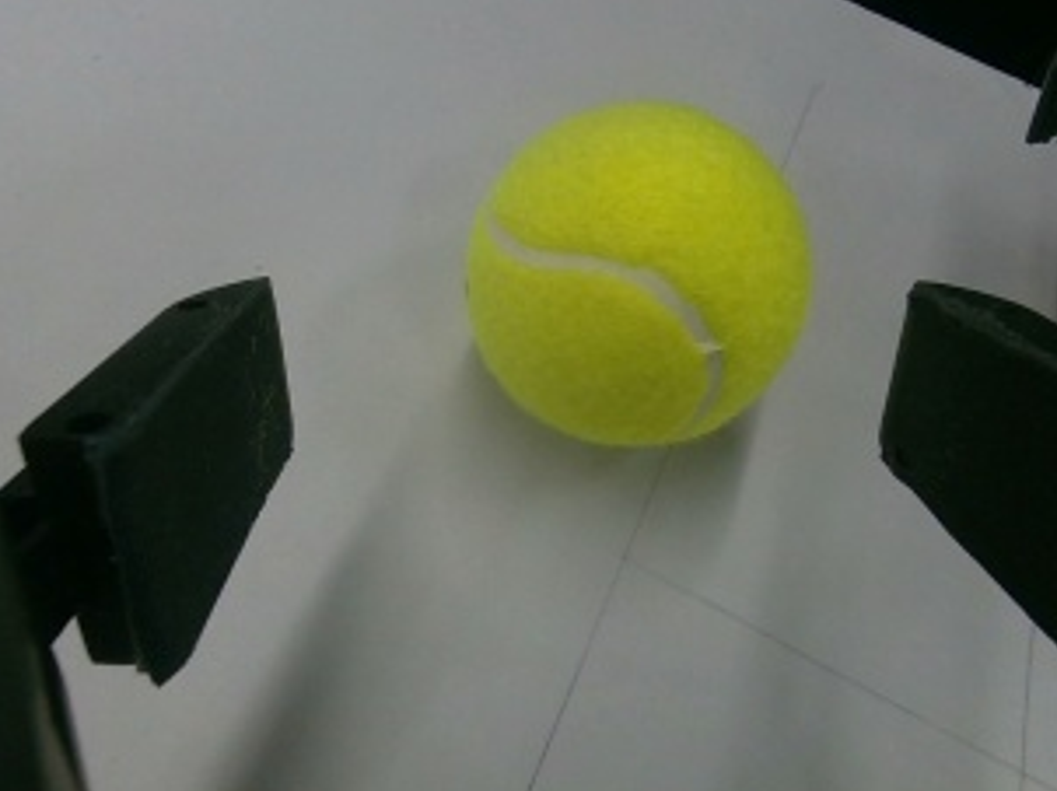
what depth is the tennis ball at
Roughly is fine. approx. 5 in
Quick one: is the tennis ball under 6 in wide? yep
